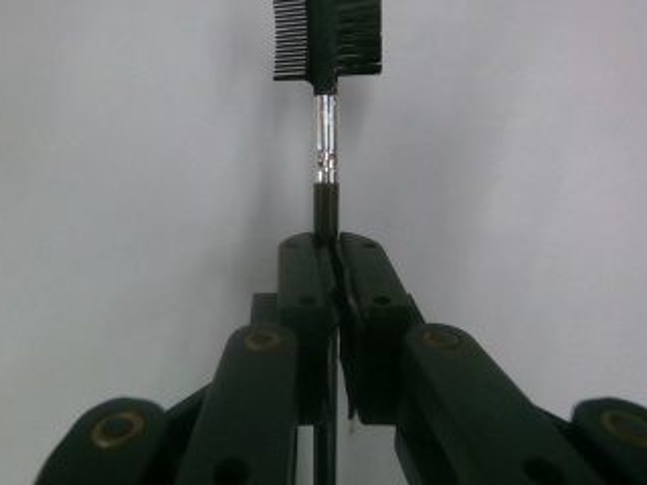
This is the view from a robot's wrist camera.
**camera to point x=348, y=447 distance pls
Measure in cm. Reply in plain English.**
10.9cm from the camera.

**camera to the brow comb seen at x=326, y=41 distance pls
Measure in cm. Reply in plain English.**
8.9cm from the camera.

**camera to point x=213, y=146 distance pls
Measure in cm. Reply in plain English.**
11.8cm from the camera.

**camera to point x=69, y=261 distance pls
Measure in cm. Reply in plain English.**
10.8cm from the camera.

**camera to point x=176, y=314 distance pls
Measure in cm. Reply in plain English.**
11.5cm from the camera.

